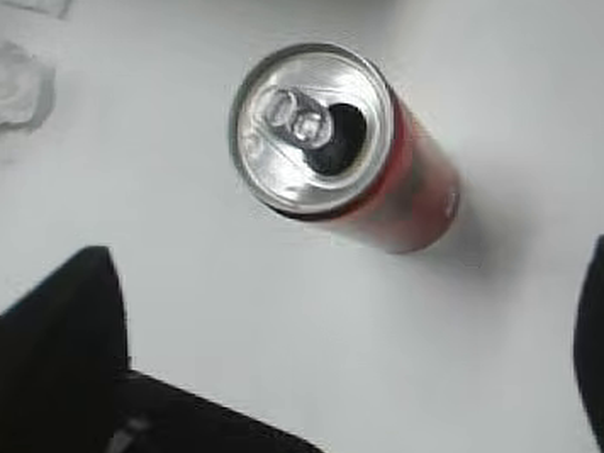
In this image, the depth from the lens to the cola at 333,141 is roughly 0.249 m.
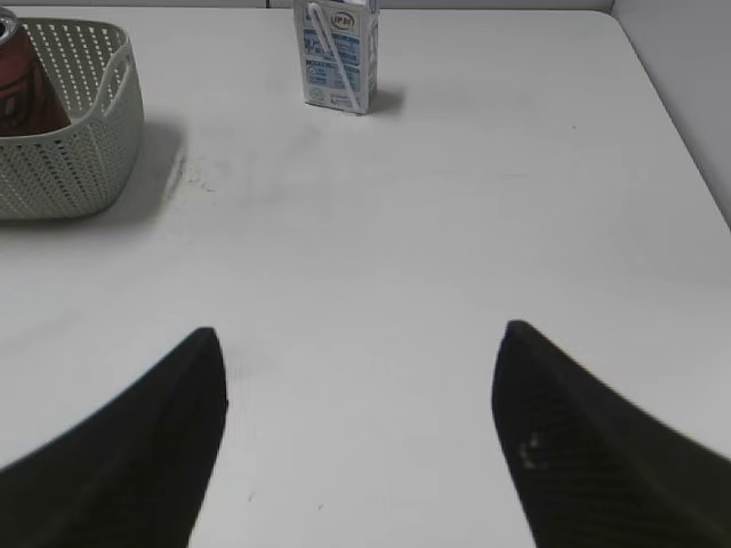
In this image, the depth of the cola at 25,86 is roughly 0.377 m.
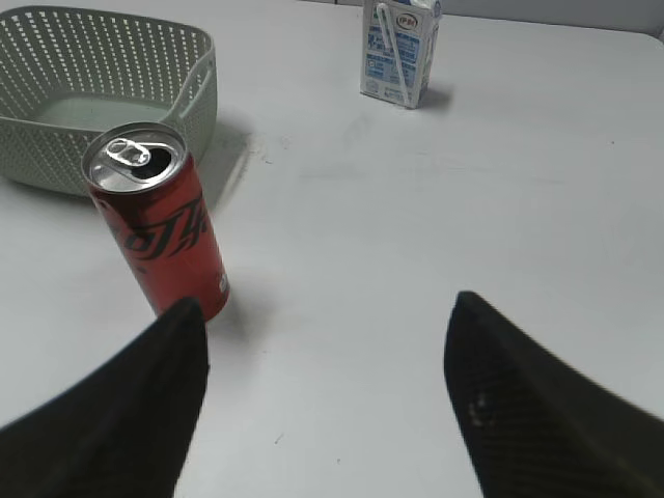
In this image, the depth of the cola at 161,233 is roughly 0.282 m.
